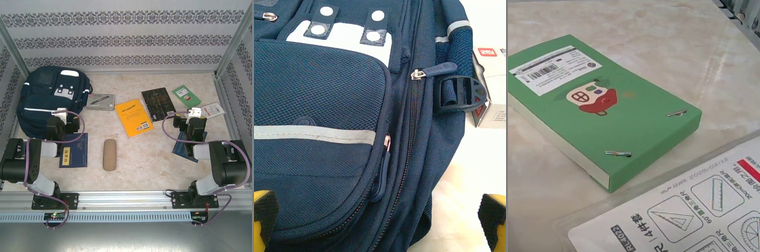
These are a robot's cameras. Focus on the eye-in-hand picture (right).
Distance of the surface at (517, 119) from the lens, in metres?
0.247 m.
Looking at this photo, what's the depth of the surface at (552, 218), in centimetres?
Estimated at 19.1 cm.
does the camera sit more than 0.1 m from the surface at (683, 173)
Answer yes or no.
Yes.
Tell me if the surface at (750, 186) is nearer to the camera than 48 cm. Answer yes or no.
Yes.
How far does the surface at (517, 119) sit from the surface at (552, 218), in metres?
roughly 0.089 m
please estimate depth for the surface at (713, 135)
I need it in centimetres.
Somewhere near 26.7 cm.
